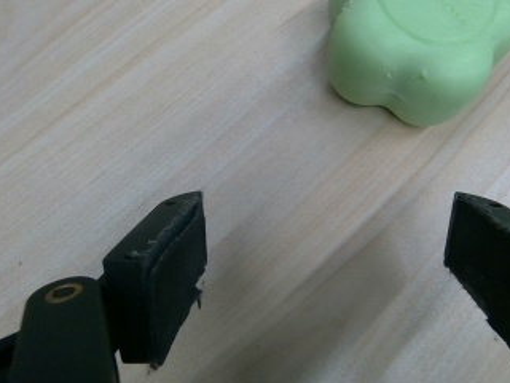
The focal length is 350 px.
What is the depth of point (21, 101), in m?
0.129
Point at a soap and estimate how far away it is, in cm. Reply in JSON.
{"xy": [424, 51], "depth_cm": 10.2}
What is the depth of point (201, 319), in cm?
11.6
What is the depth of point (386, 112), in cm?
13.6
